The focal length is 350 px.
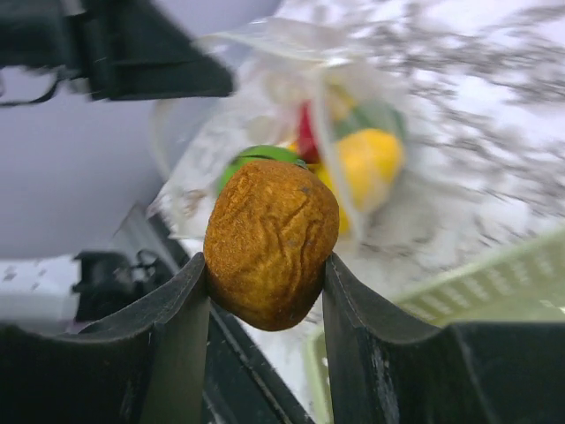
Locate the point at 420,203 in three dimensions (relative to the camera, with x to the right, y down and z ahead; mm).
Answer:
(135, -10, 344)

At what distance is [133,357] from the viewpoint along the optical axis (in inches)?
2.36

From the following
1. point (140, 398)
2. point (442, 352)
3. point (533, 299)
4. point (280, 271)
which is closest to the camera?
point (442, 352)

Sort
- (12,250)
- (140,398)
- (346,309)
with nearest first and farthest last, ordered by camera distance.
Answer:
(140,398)
(346,309)
(12,250)

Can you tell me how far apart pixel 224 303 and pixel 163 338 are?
0.164 ft

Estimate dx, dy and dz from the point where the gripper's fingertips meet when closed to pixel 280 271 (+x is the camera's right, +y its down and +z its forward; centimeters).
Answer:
(0.5, 0.0, -3.2)

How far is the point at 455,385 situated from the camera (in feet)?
0.127

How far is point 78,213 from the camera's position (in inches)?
26.24

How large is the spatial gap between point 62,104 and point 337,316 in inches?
25.62

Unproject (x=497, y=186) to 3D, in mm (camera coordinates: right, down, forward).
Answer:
(189, -24, 305)

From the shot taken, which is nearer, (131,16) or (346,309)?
(346,309)

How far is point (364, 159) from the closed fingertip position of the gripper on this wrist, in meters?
0.153

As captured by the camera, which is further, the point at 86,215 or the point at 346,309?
the point at 86,215

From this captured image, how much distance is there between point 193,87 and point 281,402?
0.316 metres

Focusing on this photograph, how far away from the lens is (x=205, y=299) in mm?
119

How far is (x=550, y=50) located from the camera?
1.046ft

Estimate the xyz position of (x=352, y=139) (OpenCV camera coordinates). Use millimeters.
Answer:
(55, -61, 282)

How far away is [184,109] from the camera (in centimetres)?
69.1

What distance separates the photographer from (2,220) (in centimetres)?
59.9

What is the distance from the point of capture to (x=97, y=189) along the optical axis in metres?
0.668

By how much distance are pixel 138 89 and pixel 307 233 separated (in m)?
0.181

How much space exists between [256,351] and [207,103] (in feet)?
1.662

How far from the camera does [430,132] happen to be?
36.5 cm

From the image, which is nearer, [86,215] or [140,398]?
[140,398]

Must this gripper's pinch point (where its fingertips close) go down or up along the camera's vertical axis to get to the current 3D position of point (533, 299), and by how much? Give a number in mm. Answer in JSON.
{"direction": "down", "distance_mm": 45}

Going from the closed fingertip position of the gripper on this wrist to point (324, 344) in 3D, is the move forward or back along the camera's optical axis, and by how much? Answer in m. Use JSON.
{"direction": "forward", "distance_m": 0.124}

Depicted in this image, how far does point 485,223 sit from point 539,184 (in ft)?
0.171
